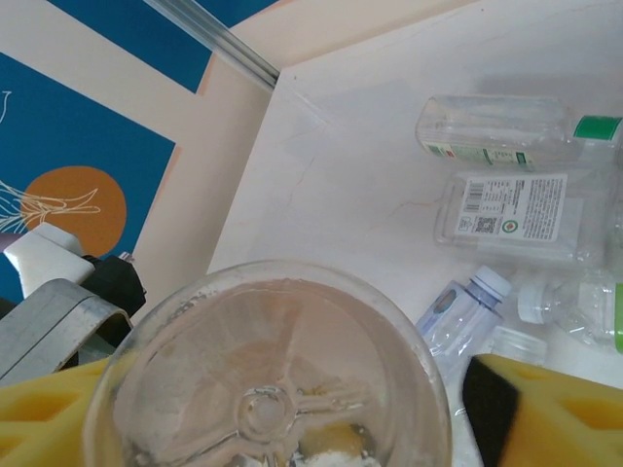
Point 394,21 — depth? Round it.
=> About 58 centimetres from the camera.
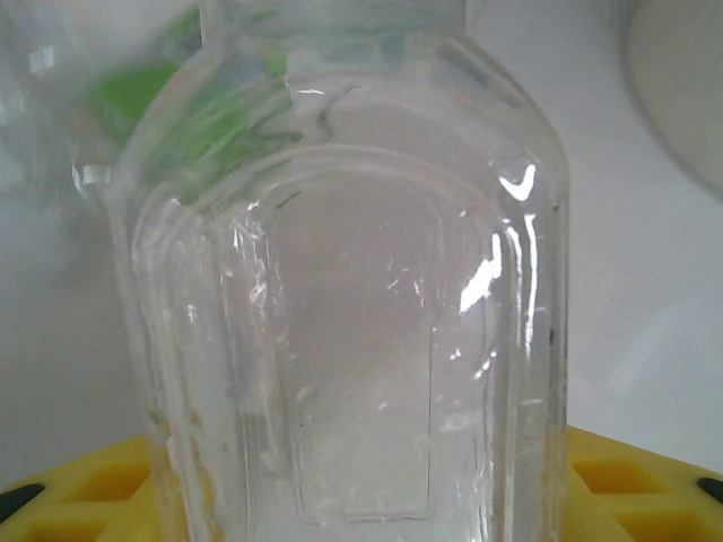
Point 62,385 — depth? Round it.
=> About 18 centimetres from the camera.
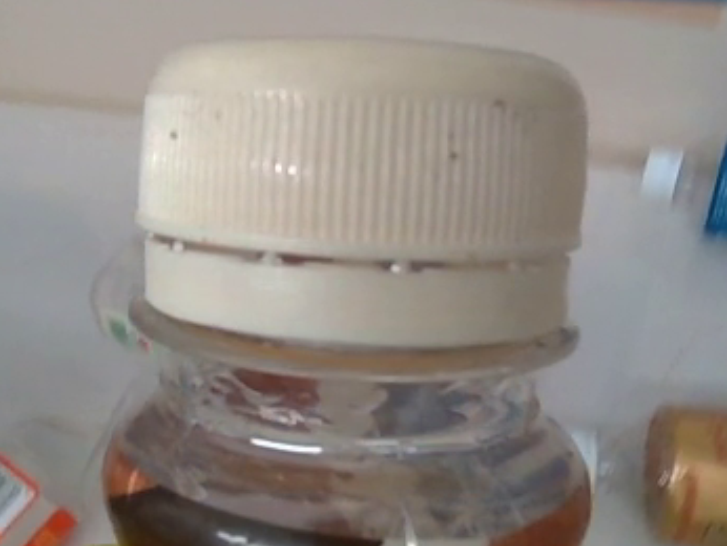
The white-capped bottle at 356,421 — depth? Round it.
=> About 6 centimetres from the camera.
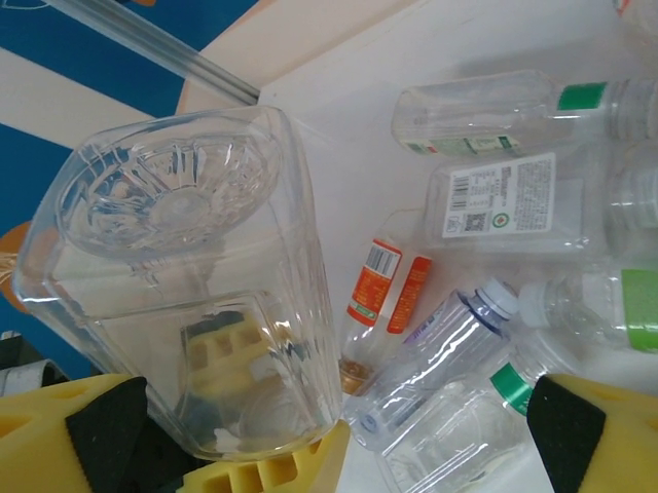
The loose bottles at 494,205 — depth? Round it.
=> About 31 centimetres from the camera.
